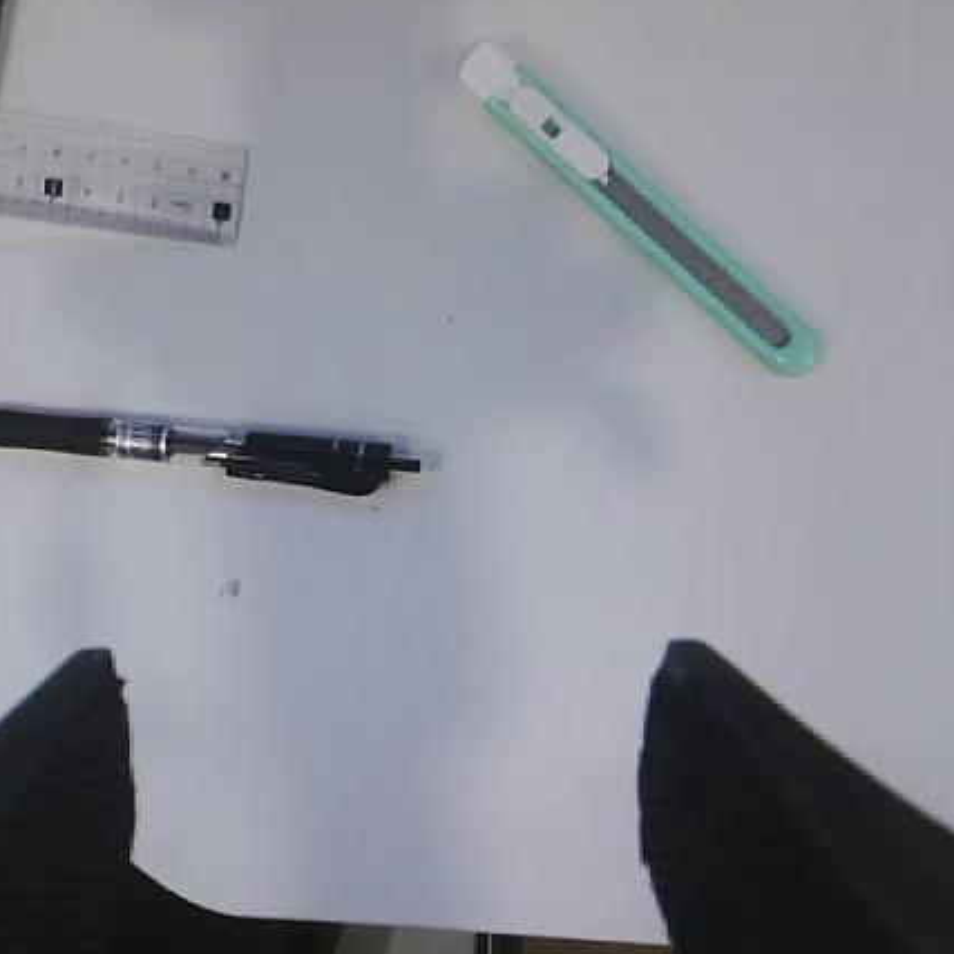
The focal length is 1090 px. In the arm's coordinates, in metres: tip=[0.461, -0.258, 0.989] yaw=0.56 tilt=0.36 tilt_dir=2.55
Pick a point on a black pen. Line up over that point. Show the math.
Black pen: at (318, 461)
Spot straight below the gripper: (470, 465)
Error right in the image ≈ -0.043 m
Error up in the image ≈ 0.002 m
Image right, in the arm's axes = (cos(yaw), sin(yaw)) = (cos(0.56), sin(0.56)) = (0.847, 0.531)
Image up, in the arm's axes = (-sin(yaw), cos(yaw)) = (-0.531, 0.847)
Move = error right × image right + error up × image up = -0.043 × (0.847, 0.531) + 0.002 × (-0.531, 0.847) = (-0.037, -0.021) m
New position = tip + move = (0.461, -0.258) + (-0.037, -0.021) = (0.424, -0.279) m
Distance to move = √((-0.037)² + (-0.021)²) = 0.043 m
Already lined up (within 0.02 m)? 0.043 ≥ 0.02, so no
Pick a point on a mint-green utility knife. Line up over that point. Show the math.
Mint-green utility knife: at (510, 92)
Spot straight below the gripper: (470, 465)
Error right in the image ≈ 0.011 m
Error up in the image ≈ 0.105 m
Image right, in the arm's axes = (cos(yaw), sin(yaw)) = (cos(0.56), sin(0.56)) = (0.847, 0.531)
Image up, in the arm's axes = (-sin(yaw), cos(yaw)) = (-0.531, 0.847)
Move = error right × image right + error up × image up = 0.011 × (0.847, 0.531) + 0.105 × (-0.531, 0.847) = (-0.046, 0.095) m
New position = tip + move = (0.461, -0.258) + (-0.046, 0.095) = (0.415, -0.163) m
Distance to move = √((-0.046)² + 0.095²) = 0.106 m
Already lined up (within 0.02 m)? 0.106 ≥ 0.02, so no
